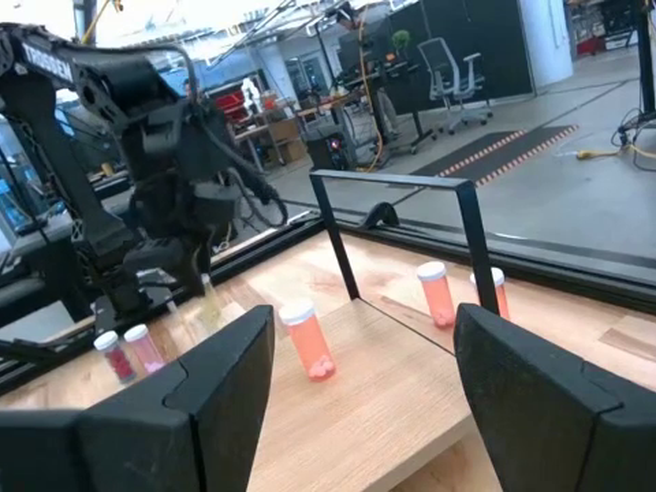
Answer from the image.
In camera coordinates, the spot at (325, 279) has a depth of 660mm.
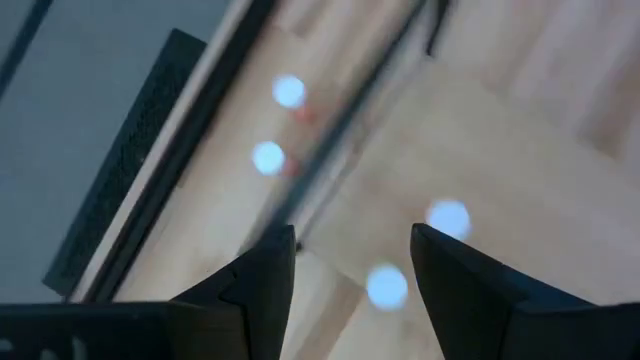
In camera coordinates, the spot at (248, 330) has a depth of 61mm.
